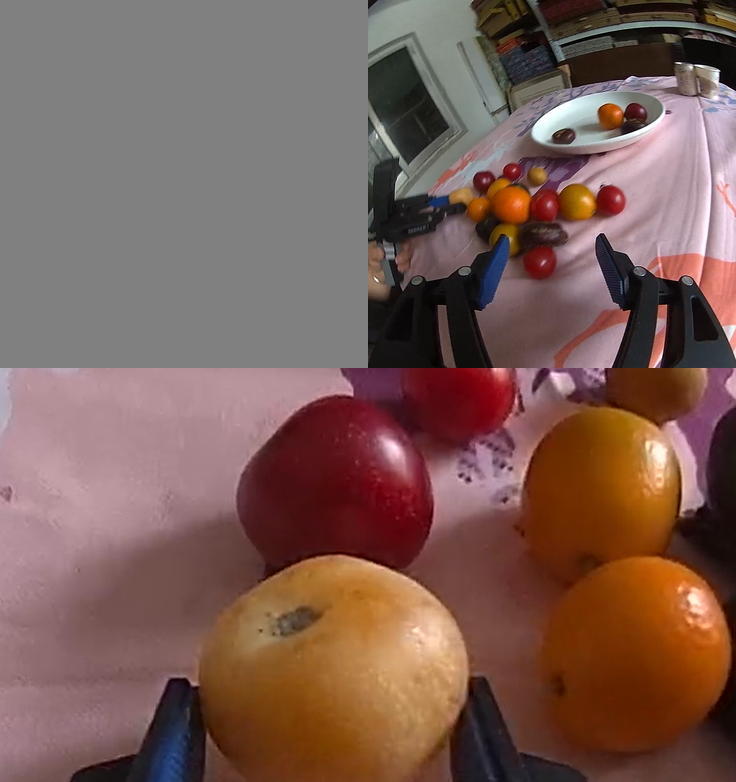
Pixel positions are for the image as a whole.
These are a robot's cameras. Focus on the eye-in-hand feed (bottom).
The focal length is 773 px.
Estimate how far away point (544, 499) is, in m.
0.15
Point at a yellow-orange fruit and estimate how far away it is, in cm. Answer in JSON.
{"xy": [333, 680], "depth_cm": 10.4}
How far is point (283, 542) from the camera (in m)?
0.15
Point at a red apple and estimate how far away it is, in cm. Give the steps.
Position in the image: (338, 484)
Opposite edges: (239, 486), (430, 479)
Size in the image = sqrt((430 - 239)^2 + (486 - 479)^2) = 191 px
Real size ≈ 3.8 cm
Depth = focal length * real size / size in the image = 773 * 3.8 / 191 = 15.4 cm
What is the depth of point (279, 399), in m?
0.21
